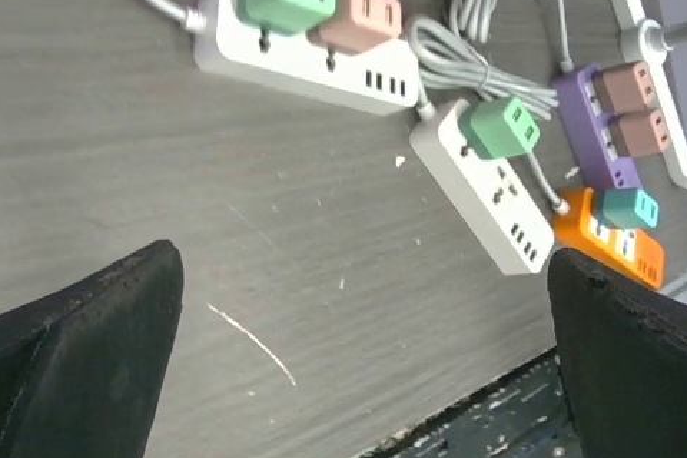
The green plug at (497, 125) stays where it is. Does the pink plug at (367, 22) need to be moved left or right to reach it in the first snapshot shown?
Right

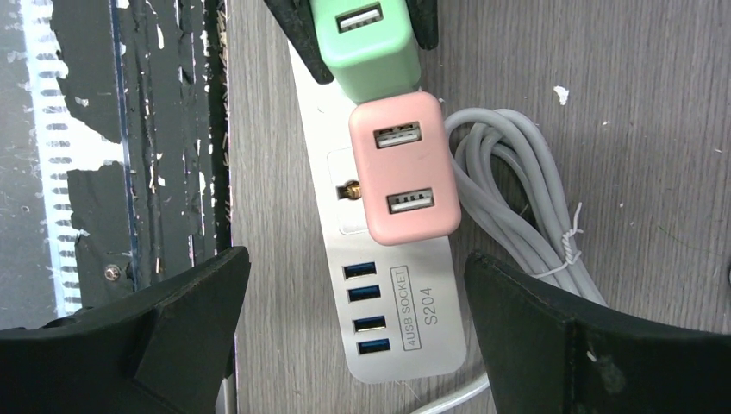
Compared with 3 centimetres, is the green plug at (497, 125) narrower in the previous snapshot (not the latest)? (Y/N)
N

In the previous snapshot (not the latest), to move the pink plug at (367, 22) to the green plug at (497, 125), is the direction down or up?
Down

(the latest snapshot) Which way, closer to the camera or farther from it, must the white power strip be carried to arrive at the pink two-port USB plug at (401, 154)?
Closer

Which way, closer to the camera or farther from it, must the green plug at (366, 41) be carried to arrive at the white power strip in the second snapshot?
Farther

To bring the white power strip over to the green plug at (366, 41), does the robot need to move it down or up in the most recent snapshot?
Up

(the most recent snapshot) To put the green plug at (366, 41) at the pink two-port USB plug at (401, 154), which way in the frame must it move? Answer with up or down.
Down

